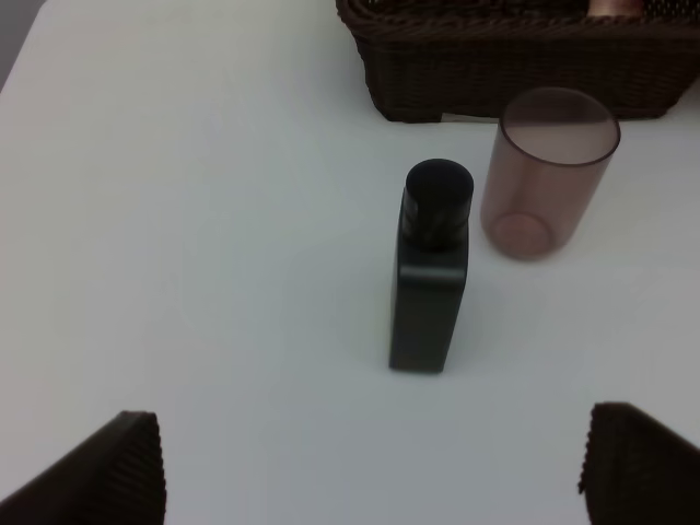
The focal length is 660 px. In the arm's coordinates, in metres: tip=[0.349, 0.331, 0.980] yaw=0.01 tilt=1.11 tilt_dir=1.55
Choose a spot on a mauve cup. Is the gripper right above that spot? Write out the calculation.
Mauve cup: at (558, 139)
Going straight down, the gripper lands: below the picture
Error right in the picture: about 0.129 m
Error up in the picture: about 0.259 m
Picture right, in the arm's axes = (cos(yaw), sin(yaw)) = (cos(0.01), sin(0.01)) = (1.000, 0.010)
Picture up, in the arm's axes = (-sin(yaw), cos(yaw)) = (-0.010, 1.000)
Move = error right * picture right + error up * picture up = 0.129 * (1.000, 0.010) + 0.259 * (-0.010, 1.000) = (0.126, 0.260) m
Goal = tip + move = (0.349, 0.331) + (0.126, 0.260) = (0.475, 0.591) m
Distance to move = sqrt(0.126^2 + 0.260^2) = 0.289 m
Lined up (within 0.02 m)? 0.289 >= 0.02, so no
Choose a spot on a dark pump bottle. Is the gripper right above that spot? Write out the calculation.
Dark pump bottle: at (435, 202)
Going straight down, the gripper lands: below the picture
Error right in the picture: about 0.040 m
Error up in the picture: about 0.156 m
Picture right, in the arm's axes = (cos(yaw), sin(yaw)) = (cos(0.01), sin(0.01)) = (1.000, 0.010)
Picture up, in the arm's axes = (-sin(yaw), cos(yaw)) = (-0.010, 1.000)
Move = error right * picture right + error up * picture up = 0.040 * (1.000, 0.010) + 0.156 * (-0.010, 1.000) = (0.038, 0.156) m
Goal = tip + move = (0.349, 0.331) + (0.038, 0.156) = (0.387, 0.487) m
Distance to move = sqrt(0.038^2 + 0.156^2) = 0.161 m
Lined up (within 0.02 m)? 0.161 >= 0.02, so no
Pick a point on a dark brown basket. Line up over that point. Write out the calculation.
Dark brown basket: at (439, 57)
Going straight down, the gripper lands: below the picture
Error right in the picture: about 0.062 m
Error up in the picture: about 0.337 m
Picture right, in the arm's axes = (cos(yaw), sin(yaw)) = (cos(0.01), sin(0.01)) = (1.000, 0.010)
Picture up, in the arm's axes = (-sin(yaw), cos(yaw)) = (-0.010, 1.000)
Move = error right * picture right + error up * picture up = 0.062 * (1.000, 0.010) + 0.337 * (-0.010, 1.000) = (0.059, 0.338) m
Goal = tip + move = (0.349, 0.331) + (0.059, 0.338) = (0.408, 0.669) m
Distance to move = sqrt(0.059^2 + 0.338^2) = 0.343 m
Lined up before the move (within 0.02 m)? 0.343 >= 0.02, so no
